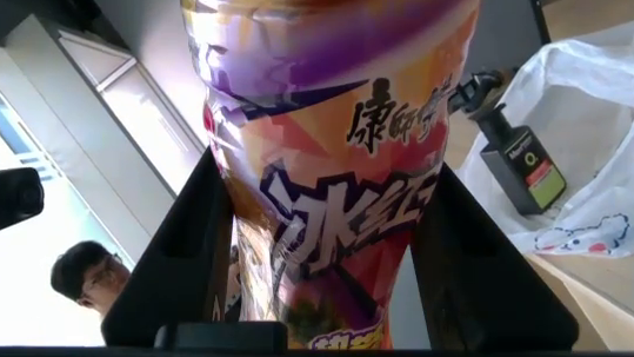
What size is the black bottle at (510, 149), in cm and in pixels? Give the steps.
Actual size ≈ 13.8 cm
Opposite edges: (485, 112), (548, 205)
Apparent size = √((548 − 485)² + (205 − 112)²) = 112 px
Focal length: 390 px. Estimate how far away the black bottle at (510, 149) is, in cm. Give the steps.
Distance = focal length × actual size / apparent size = 390 × 13.8 / 112 = 48.1 cm
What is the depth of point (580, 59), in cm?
47.8
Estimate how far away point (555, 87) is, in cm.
54.3
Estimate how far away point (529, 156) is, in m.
0.472
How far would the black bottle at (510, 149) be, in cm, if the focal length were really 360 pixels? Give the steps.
Distance = focal length × actual size / apparent size = 360 × 13.8 / 112 = 44.4 cm
